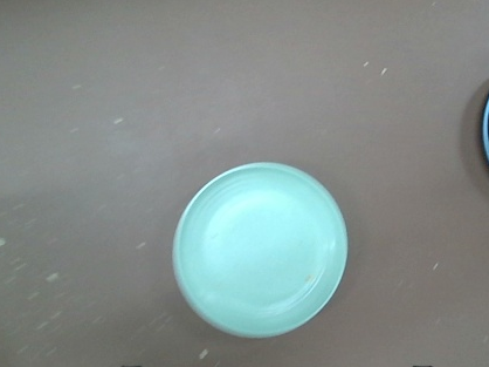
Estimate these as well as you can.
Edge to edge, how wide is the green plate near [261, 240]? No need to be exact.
20 centimetres
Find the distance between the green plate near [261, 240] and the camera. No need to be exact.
54 centimetres
